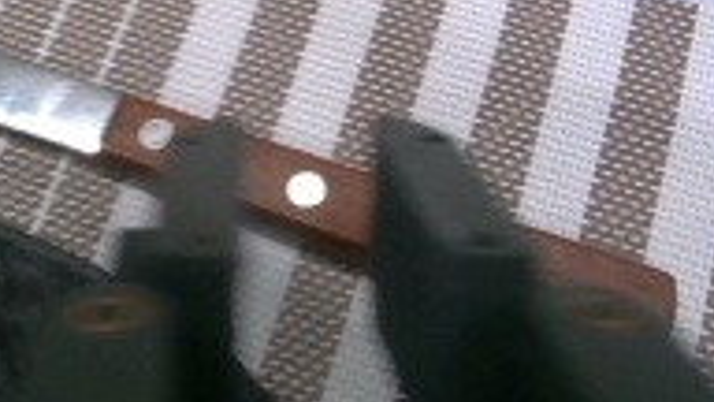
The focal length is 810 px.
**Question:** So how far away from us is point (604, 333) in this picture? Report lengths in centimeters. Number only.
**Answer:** 7.2

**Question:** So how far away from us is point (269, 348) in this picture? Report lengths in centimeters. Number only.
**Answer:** 13.9

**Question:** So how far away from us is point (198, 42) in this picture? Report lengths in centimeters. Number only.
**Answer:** 15.0

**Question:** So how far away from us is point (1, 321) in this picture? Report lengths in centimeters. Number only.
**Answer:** 11.6

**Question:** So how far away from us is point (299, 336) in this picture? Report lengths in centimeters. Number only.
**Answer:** 14.0

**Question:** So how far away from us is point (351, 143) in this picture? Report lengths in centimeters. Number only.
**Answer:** 14.9

